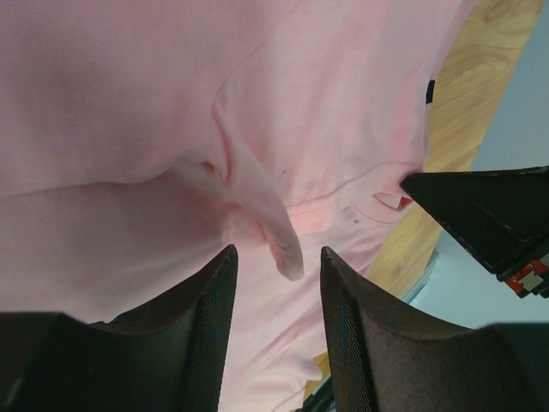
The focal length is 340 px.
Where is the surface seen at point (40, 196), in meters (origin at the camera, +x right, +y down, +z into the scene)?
(-0.064, -0.003, 0.088)

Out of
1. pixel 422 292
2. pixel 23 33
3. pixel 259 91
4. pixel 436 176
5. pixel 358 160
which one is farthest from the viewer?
pixel 422 292

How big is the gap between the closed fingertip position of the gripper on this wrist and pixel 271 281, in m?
0.06

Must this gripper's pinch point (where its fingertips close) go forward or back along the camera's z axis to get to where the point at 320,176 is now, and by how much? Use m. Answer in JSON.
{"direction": "forward", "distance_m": 0.024}

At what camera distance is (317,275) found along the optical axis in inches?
9.66

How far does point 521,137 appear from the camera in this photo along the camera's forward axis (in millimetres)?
484

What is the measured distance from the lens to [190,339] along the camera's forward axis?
7.0 centimetres

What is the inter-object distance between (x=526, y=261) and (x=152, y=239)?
18.5cm

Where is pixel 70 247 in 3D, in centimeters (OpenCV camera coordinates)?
(-6.4, 1.2, 10.0)

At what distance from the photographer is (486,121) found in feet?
1.41

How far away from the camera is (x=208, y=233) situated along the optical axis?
0.467 feet

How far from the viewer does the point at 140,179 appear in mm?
105

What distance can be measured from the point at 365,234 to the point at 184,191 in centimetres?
18.0

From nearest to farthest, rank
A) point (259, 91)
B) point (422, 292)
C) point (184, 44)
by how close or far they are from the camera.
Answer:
point (184, 44) < point (259, 91) < point (422, 292)

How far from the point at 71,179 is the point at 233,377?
18.4 cm

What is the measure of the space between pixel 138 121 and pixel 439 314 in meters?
0.78

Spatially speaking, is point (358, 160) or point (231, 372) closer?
point (358, 160)

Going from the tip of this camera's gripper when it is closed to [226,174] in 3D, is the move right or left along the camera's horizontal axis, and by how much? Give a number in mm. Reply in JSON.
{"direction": "left", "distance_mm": 18}

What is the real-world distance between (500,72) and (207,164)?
1.301ft

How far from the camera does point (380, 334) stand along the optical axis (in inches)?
2.37

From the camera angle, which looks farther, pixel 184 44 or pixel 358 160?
pixel 358 160

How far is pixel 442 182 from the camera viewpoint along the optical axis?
21.5cm

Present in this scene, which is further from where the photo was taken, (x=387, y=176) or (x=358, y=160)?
(x=387, y=176)

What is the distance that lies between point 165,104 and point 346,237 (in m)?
0.18

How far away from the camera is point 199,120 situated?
10.6cm

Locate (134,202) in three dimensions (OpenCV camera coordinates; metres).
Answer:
(-0.048, -0.002, 0.109)

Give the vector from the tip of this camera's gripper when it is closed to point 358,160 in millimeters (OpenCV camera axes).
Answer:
(47, -48, 47)
